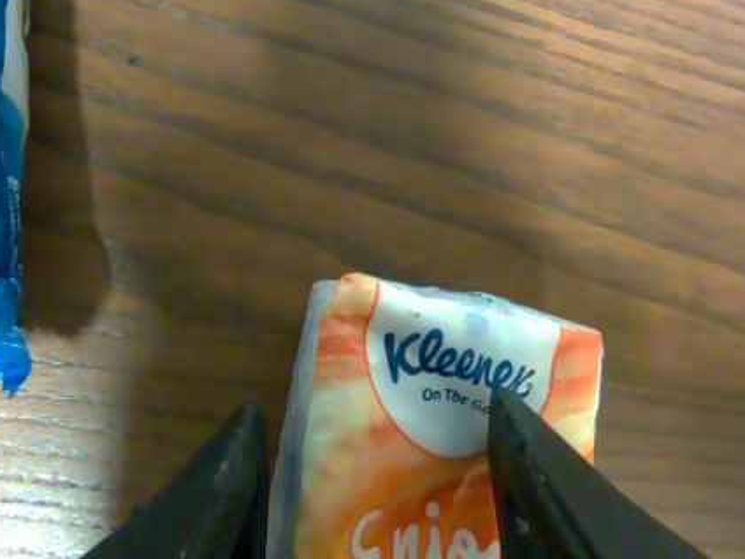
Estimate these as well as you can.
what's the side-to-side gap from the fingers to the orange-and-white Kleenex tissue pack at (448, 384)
Right: 1.4 cm.
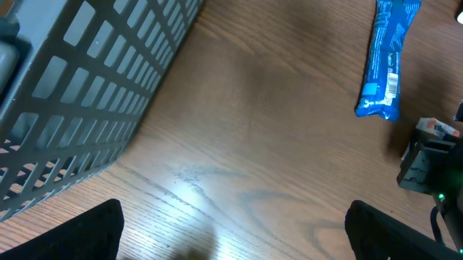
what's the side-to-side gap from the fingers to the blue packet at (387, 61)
Right: 23.1 cm.
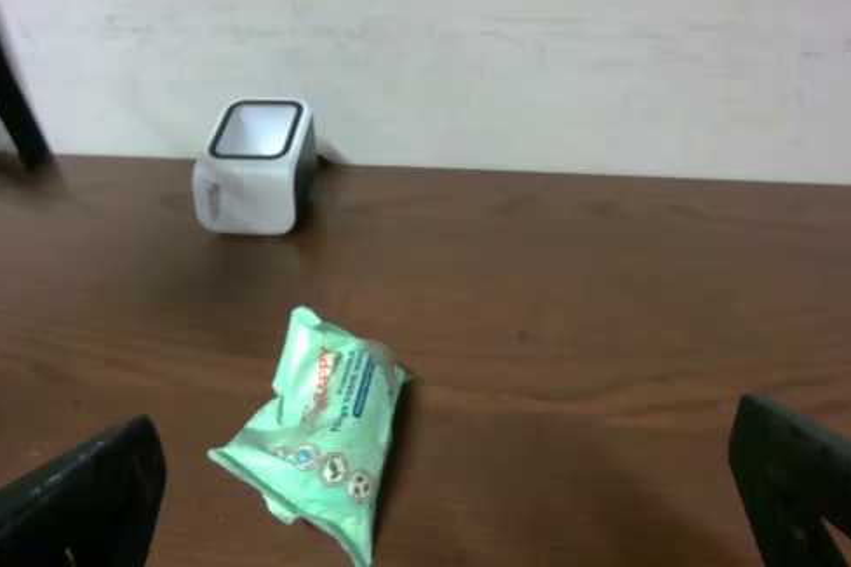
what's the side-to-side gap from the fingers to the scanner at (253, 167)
Left: 14.9 cm.
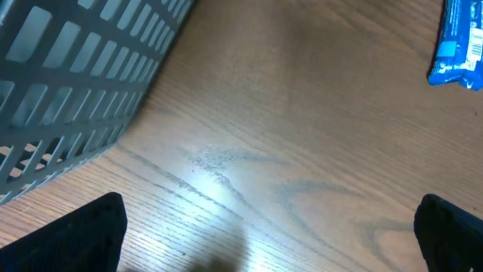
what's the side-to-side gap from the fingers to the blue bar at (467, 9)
Right: 22.9 cm.
